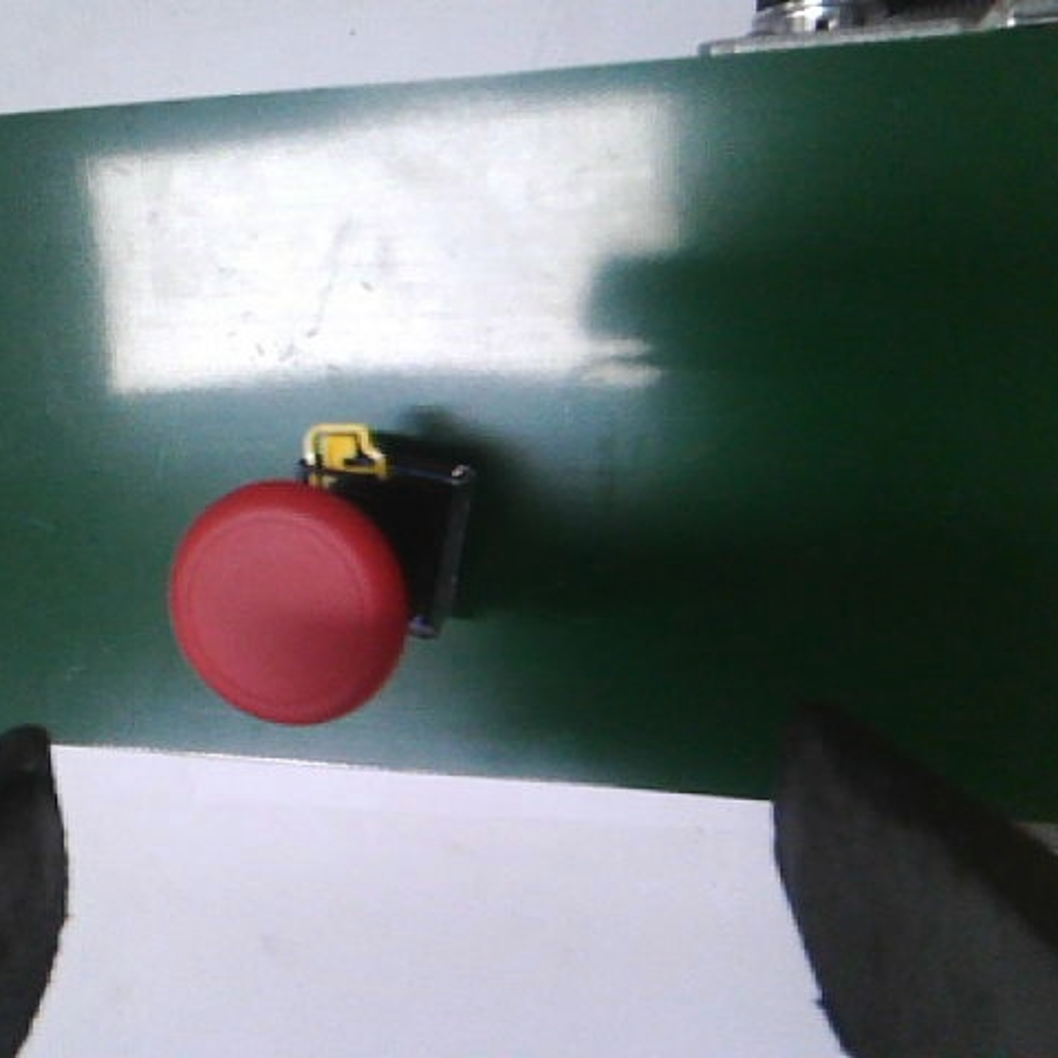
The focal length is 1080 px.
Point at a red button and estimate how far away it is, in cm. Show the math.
Location: (287, 583)
Endpoints: (202, 515), (375, 688)
Apparent size = sqrt((375 - 202)^2 + (688 - 515)^2) = 245 px
True size ≈ 3.9 cm
Distance = focal length * true size / apparent size = 1080 * 3.9 / 245 = 17.2 cm
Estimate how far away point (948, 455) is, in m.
0.207
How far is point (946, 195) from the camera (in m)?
0.200
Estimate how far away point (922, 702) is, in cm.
21.5
